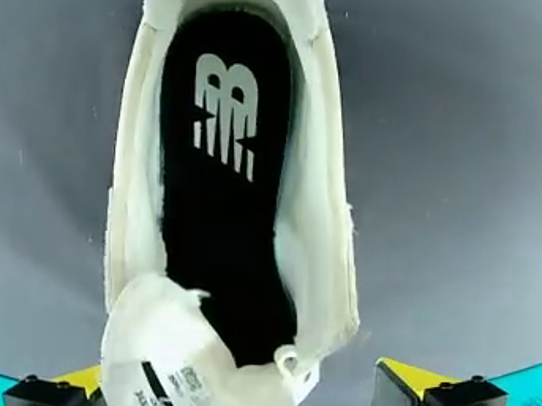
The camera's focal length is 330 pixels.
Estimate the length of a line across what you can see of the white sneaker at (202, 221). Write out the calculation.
Physical size ≈ 8.0 cm
Edges: (109, 219), (351, 226)
Size in the image = √((351 - 109)² + (226 - 219)²) = 242 px
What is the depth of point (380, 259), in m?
0.216
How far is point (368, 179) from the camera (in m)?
0.195
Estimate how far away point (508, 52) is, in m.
0.162
